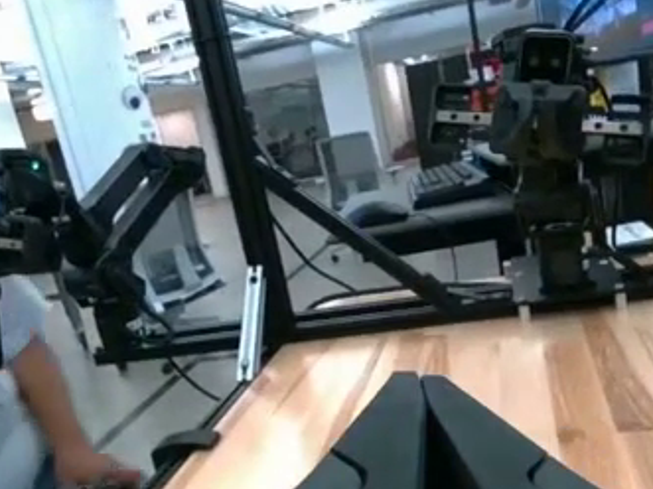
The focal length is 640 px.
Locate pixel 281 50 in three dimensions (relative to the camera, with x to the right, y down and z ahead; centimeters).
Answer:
(-35.2, -153.8, 526.7)

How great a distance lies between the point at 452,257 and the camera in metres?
1.14

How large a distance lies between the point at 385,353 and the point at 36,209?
44.7 cm

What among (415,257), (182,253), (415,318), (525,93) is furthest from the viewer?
(182,253)

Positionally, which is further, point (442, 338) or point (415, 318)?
point (415, 318)

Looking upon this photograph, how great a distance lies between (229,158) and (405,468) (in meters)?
0.74

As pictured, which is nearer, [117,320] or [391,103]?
[117,320]

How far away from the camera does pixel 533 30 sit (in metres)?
0.56

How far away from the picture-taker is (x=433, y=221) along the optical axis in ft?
3.70

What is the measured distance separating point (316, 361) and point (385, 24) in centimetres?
491.7

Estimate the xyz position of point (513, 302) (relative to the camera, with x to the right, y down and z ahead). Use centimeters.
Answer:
(22.0, 6.8, 73.7)

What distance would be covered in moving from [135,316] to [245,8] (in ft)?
15.56

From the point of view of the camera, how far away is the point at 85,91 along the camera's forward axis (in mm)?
3968

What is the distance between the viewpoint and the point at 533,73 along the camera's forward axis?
0.57 meters

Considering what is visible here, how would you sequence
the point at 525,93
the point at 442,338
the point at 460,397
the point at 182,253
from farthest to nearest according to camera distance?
the point at 182,253 → the point at 442,338 → the point at 525,93 → the point at 460,397

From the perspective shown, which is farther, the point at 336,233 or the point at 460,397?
the point at 336,233

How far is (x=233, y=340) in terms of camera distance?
858 mm

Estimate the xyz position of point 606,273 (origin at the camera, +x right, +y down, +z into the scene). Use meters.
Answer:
(0.332, 0.034, 0.740)

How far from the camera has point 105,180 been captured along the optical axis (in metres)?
0.91

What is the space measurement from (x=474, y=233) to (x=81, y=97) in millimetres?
3417

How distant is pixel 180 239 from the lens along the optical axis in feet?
11.91

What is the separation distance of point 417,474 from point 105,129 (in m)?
4.23

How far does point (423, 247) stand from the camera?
3.734ft
